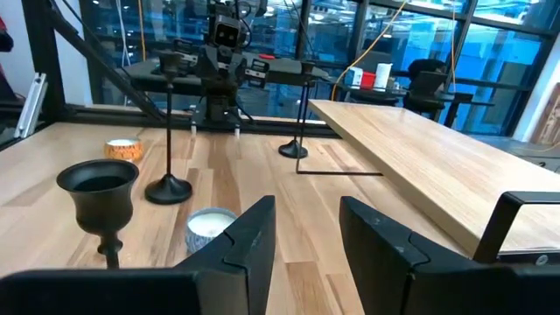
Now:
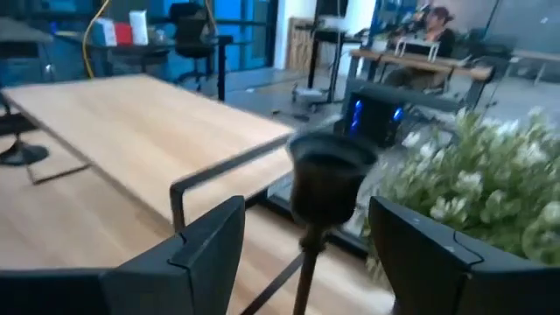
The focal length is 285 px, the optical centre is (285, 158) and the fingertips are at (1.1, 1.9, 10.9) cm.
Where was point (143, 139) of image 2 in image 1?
[420, 156]
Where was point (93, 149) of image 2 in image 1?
[381, 153]
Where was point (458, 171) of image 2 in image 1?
out of view
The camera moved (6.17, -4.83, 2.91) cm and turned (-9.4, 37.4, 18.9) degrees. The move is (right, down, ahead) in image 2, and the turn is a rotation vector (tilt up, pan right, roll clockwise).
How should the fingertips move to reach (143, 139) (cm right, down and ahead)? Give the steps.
Match in image 1: (420, 156)
Lens distortion: small
Without the rotation = (420, 156) rotated by (9.4, -37.4, -18.9) degrees = (212, 99)
Shift in x = 212 - 143 = 69 px
Pixels from centre = 212 - 285 = -73 px
Depth = (focal length · move right - pixels from centre · move ahead) / shift = (285 · 6.17 - (-73) · 2.91) / 69 = (1758.45 - (-212.43)) / 69 = 1970.88 / 69 = 28.6 cm
Right of the camera ≈ -14.5 cm
Down from the camera ≈ -1.9 cm
Offset = (right, down, depth) - fingertips = (-14.5, -1.9, 28.6) - (1.1, 1.9, 10.9) = (-15.6, -3.8, 17.7) cm
Is that point where the fingertips would close? no
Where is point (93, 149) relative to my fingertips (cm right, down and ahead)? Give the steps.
Match in image 1: (381, 153)
Lens distortion: small
Without the rotation = (381, 153) rotated by (9.4, -37.4, -18.9) degrees = (176, 105)
Shift in x = 176 - 93 = 83 px
Pixels from centre = 176 - 285 = -109 px
Depth = (focal length · move right - pixels from centre · move ahead) / shift = (285 · 6.17 - (-109) · 2.91) / 83 = (1758.45 - (-317.19)) / 83 = 2075.64 / 83 = 25.0 cm
Right of the camera ≈ -17.1 cm
Down from the camera ≈ -0.9 cm
Offset = (right, down, depth) - fingertips = (-17.1, -0.9, 25.0) - (1.1, 1.9, 10.9) = (-18.2, -2.8, 14.1) cm
Is that point where the fingertips would close? no
